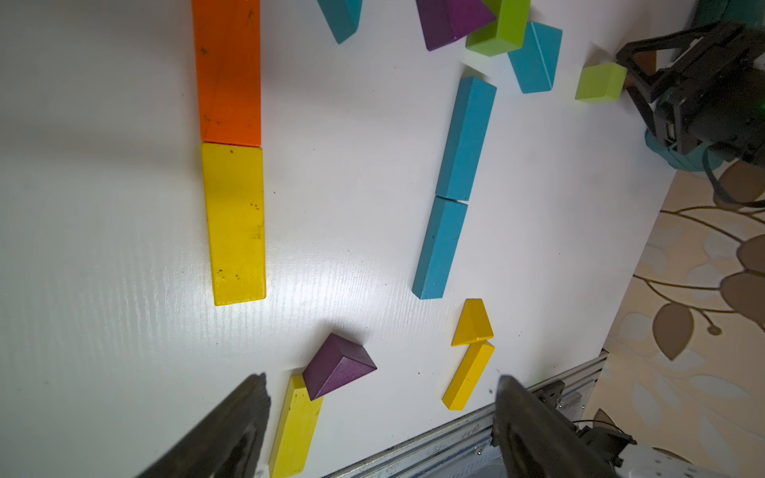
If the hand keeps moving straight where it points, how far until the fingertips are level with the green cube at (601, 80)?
Close to 250 mm.

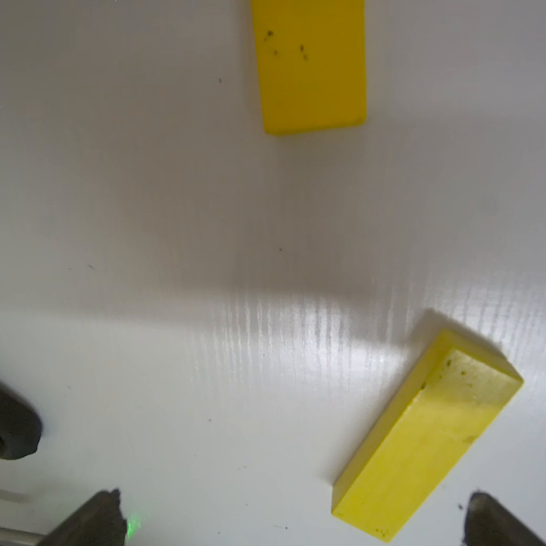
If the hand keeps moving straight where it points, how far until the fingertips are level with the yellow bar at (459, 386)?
Close to 35 mm.

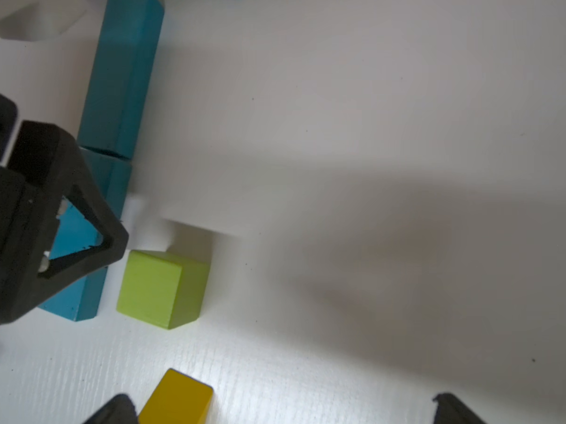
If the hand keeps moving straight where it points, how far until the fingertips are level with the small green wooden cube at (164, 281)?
Close to 64 mm.

